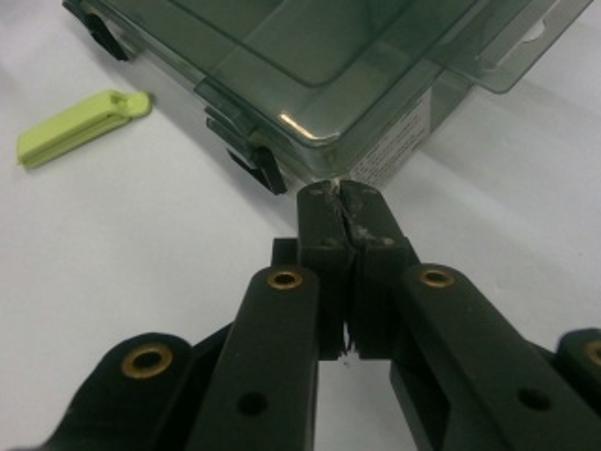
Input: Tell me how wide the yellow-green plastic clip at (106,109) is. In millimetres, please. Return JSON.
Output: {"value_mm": 15}
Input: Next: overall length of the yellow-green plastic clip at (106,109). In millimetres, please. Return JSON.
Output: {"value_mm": 62}
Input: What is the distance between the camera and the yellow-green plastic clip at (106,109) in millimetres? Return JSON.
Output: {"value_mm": 173}
